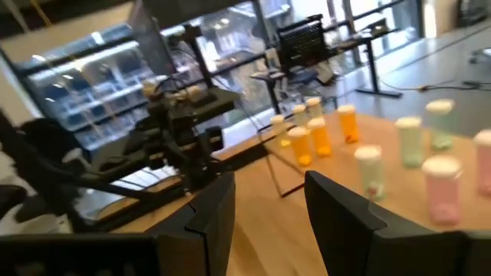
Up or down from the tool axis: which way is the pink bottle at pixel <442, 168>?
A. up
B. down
B
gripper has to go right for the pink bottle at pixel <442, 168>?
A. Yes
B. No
A
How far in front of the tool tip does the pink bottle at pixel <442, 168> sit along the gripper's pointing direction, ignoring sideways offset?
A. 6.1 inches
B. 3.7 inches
B
